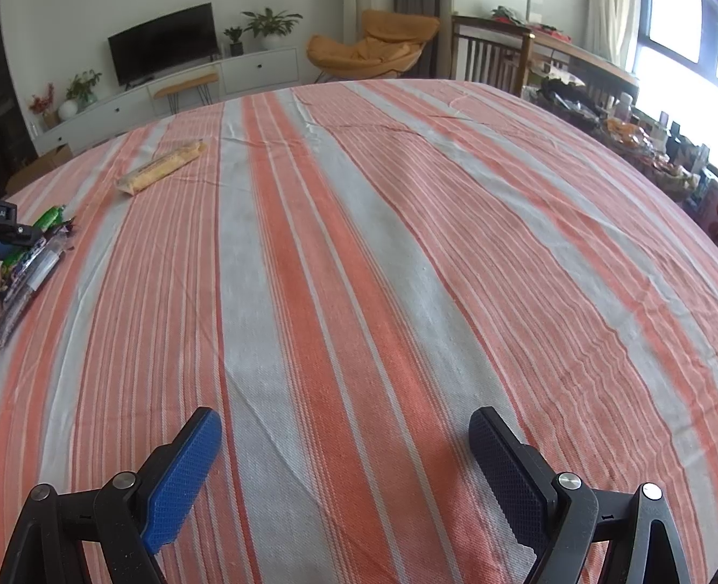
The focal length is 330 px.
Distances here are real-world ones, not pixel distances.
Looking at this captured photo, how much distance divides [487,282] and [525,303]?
2.3 centimetres

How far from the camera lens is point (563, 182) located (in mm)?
254

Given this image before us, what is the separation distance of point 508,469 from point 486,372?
5.5 cm

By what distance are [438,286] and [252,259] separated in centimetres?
10.0

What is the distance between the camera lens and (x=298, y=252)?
0.177 m

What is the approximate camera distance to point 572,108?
0.583 metres

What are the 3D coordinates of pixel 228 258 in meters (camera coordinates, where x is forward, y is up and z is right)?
(0.176, 0.020, -0.073)

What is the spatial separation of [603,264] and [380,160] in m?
0.186

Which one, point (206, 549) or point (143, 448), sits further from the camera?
point (143, 448)

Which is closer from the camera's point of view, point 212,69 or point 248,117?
point 248,117

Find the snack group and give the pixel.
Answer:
(30, 271)

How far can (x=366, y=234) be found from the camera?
0.188 meters

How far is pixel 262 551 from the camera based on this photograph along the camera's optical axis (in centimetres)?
8.1

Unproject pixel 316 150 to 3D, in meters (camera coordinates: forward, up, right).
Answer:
(0.272, 0.125, -0.035)

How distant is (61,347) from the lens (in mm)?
132

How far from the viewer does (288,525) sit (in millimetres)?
88

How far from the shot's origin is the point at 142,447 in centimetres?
10.2

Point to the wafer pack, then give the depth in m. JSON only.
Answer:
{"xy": [162, 167], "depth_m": 0.253}

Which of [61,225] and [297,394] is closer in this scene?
[297,394]
